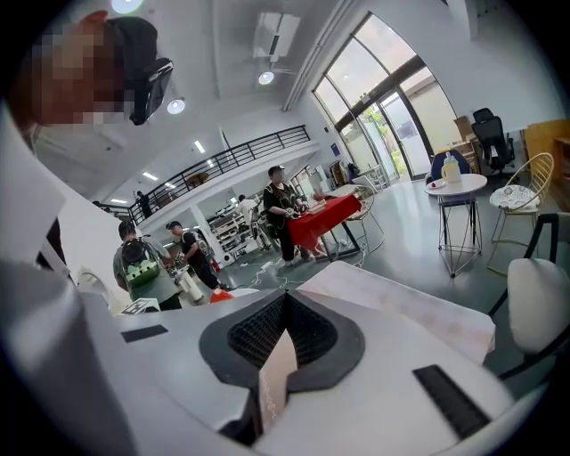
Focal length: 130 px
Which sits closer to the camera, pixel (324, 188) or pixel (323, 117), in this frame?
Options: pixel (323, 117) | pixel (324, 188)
pixel (323, 117)
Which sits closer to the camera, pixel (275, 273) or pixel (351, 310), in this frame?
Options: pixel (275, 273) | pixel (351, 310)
pixel (351, 310)
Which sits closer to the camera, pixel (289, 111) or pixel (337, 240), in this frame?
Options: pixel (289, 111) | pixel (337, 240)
pixel (337, 240)
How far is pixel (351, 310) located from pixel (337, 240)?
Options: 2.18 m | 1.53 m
2.18 m
